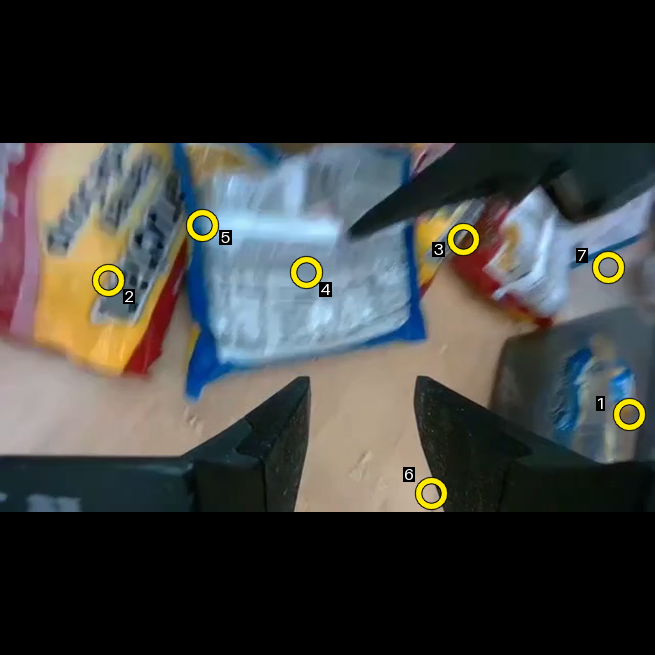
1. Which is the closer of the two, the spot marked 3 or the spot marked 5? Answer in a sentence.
That's the spot marked 5.
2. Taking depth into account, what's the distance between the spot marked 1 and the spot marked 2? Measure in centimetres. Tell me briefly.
35.1 cm or so.
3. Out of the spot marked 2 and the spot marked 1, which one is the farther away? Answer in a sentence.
The spot marked 1, it's more distant.
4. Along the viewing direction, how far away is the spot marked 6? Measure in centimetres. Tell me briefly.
Around 21.8 cm.
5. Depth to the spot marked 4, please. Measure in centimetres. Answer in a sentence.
The depth is 15.1 cm.
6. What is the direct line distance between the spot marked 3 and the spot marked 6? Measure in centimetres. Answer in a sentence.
It comes to 17.6 cm.
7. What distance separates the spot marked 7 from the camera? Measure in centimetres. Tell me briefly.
40.9 cm.
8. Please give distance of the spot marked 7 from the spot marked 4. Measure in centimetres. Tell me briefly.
Best guess: 44.5 cm.
